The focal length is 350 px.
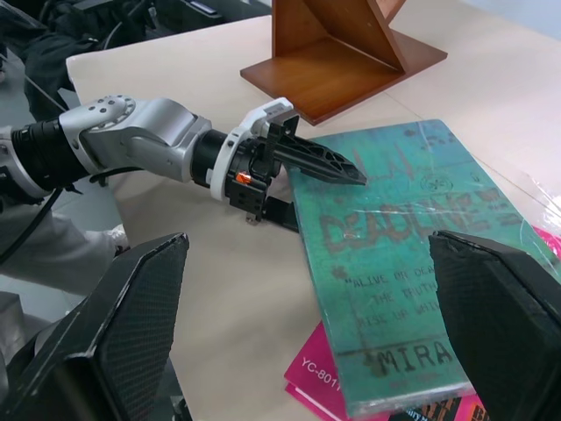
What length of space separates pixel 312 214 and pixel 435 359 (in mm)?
128

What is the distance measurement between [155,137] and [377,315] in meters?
0.202

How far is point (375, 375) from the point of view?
0.192m

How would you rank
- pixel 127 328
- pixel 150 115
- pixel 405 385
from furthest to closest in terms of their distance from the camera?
1. pixel 150 115
2. pixel 405 385
3. pixel 127 328

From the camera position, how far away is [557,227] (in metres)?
0.299

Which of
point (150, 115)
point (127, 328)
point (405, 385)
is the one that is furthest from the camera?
point (150, 115)

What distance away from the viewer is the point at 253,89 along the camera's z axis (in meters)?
0.468

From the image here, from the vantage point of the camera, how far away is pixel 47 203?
0.326 metres

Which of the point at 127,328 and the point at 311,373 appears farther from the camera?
the point at 311,373

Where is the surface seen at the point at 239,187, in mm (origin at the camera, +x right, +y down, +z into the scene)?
(-28, -18, 271)

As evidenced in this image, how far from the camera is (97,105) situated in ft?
0.915

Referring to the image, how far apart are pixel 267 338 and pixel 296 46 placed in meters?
0.451

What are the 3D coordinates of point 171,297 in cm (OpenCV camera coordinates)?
(-2.6, 2.2, 8.7)

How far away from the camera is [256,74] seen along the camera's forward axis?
0.486 m

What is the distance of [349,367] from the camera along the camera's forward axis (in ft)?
0.646

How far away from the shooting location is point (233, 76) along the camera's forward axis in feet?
1.626

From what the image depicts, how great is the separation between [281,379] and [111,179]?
262 millimetres

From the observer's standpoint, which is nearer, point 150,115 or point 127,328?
point 127,328

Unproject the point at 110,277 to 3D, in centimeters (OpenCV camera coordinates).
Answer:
(-3.4, 1.4, 7.1)

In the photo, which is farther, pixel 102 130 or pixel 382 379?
pixel 102 130

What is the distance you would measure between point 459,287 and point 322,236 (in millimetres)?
177

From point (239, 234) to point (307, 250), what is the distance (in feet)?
0.228

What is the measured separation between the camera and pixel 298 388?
8.79 inches
